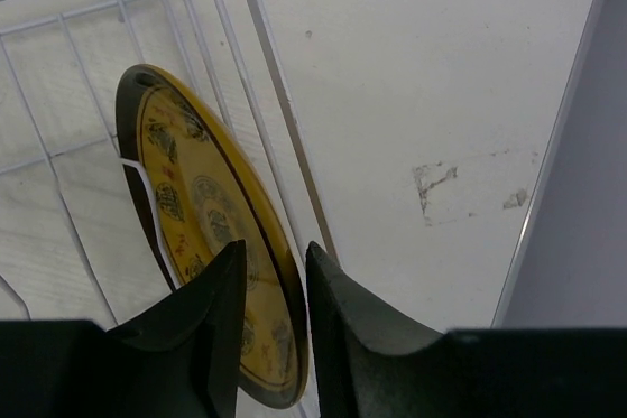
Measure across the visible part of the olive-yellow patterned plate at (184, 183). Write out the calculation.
Actual size ≈ 14.1 cm
Edges: (139, 65), (292, 406)
Apparent size = √((292 - 139)² + (406 - 65)²) = 374 px
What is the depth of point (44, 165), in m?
0.236
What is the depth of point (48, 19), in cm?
22.8
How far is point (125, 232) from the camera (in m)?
0.252
